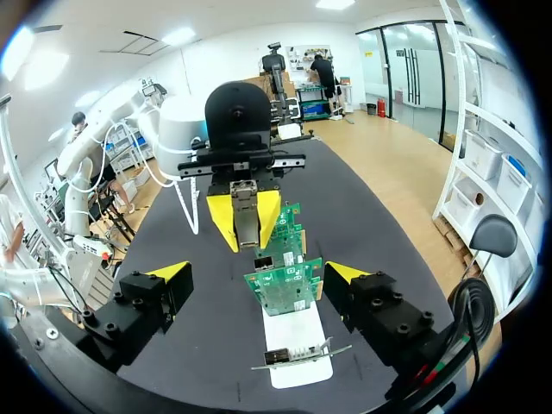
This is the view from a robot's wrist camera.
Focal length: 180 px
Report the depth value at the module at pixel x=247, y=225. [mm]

127

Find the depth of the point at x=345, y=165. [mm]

522

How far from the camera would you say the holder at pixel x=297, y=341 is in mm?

190

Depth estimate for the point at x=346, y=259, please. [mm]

281

